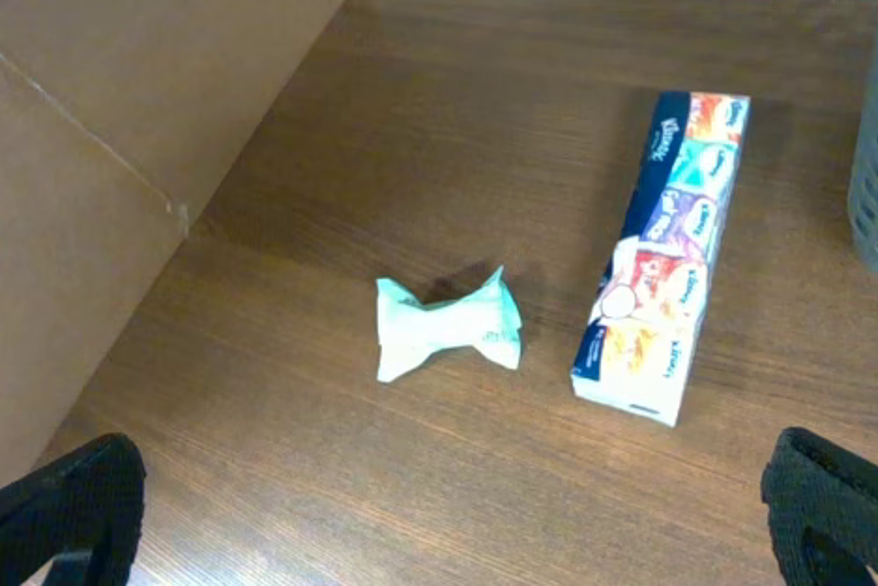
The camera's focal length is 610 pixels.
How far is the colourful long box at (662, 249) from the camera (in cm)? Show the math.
Physical size ≈ 6.7 cm
Opposite edges: (622, 238), (714, 264)
Size in the image = √((714 − 622)² + (264 − 238)²) = 96 px
Distance from the camera = focal length × physical size ÷ size in the image = 610 × 6.7 ÷ 96 = 42.6 cm
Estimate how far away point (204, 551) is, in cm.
47.6
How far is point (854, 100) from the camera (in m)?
0.525
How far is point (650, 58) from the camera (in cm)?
60.9
